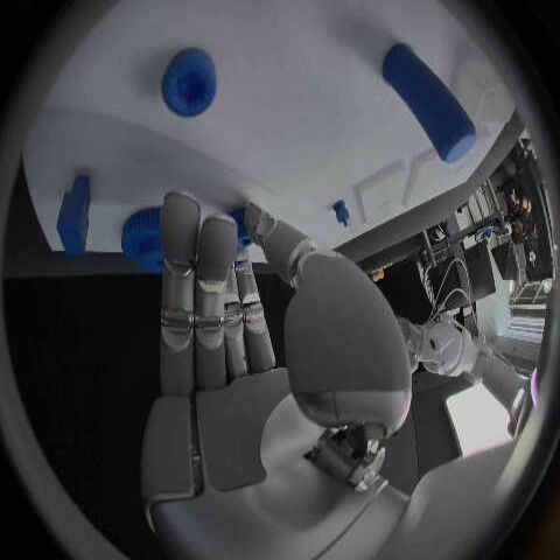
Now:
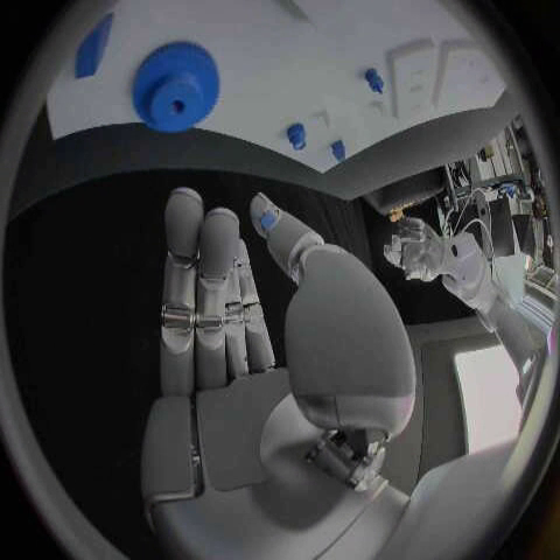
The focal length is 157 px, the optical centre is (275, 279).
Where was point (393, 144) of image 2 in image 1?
[366, 234]
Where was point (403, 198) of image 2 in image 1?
[383, 260]
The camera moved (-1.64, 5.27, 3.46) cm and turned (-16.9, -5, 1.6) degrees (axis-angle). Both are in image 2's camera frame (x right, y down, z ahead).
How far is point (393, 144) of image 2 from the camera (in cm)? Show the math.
Same point in image 1: (366, 234)
Lens distortion: too large to triangulate
Estimated depth ≈ 22.2 cm
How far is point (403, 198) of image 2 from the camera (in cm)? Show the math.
Same point in image 1: (383, 260)
Lens distortion: too large to triangulate
Estimated depth ≈ 95.9 cm
